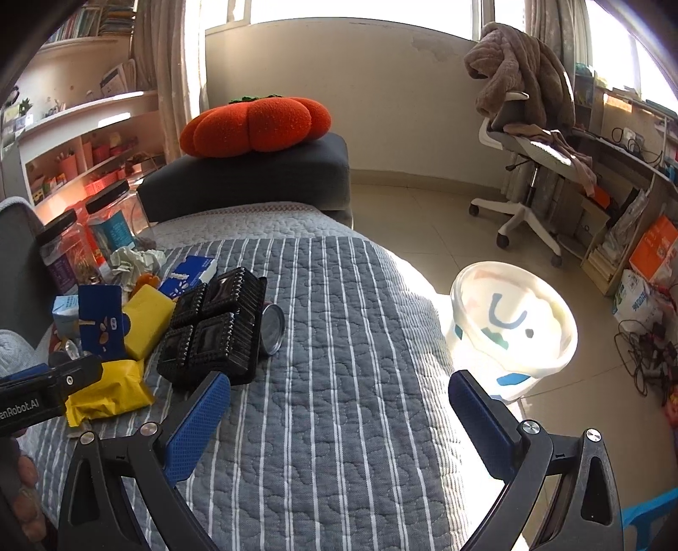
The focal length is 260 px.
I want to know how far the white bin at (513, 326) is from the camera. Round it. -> 35 centimetres.
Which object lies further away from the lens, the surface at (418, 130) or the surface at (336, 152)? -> The surface at (418, 130).
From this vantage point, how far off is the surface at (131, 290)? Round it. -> 30 centimetres.
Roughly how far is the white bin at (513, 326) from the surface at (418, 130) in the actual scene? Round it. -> 130 centimetres.
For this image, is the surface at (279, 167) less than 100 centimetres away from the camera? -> Yes.
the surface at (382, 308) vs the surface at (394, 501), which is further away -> The surface at (382, 308).
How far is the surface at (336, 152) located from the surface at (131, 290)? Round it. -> 48 centimetres.
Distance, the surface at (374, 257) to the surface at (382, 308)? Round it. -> 10 centimetres.
